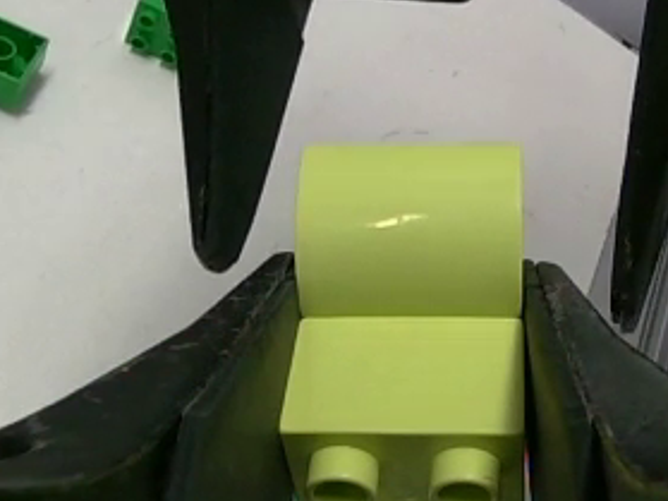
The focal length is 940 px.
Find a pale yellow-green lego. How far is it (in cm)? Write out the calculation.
Position in the image: (405, 406)
Endpoints: (286, 445), (520, 445)
Apparent size = 520 − 286 = 234 px
Actual size ≈ 3.0 cm
Distance = focal length × actual size / apparent size = 940 × 3.0 / 234 = 12.1 cm
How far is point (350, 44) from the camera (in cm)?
56.1
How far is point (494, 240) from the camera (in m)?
0.130
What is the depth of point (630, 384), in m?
0.092
